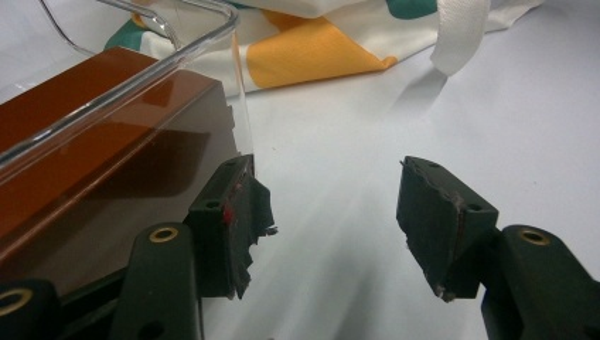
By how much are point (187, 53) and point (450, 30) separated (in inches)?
5.50

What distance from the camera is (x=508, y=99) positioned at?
190 mm

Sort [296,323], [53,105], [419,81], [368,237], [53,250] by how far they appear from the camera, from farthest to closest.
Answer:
1. [419,81]
2. [368,237]
3. [296,323]
4. [53,105]
5. [53,250]

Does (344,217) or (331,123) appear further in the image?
(331,123)

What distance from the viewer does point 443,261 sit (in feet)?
0.24

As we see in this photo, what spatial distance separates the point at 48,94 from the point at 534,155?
211mm

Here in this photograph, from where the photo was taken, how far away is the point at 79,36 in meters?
0.24

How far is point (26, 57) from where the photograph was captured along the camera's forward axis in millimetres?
215

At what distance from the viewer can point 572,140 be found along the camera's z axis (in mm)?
168

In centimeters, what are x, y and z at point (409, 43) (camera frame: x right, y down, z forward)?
(7.7, -8.9, 21.5)

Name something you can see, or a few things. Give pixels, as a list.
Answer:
- clear plastic tray (170, 60)

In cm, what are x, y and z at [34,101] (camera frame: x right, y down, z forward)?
(-7.7, -2.0, 8.8)

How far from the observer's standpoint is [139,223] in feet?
0.28

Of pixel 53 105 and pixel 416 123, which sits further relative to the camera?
pixel 416 123

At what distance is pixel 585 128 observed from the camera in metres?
0.17

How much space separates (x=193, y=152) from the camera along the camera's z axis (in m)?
0.10

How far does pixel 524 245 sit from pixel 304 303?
0.247ft

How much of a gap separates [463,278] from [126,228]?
0.282 feet
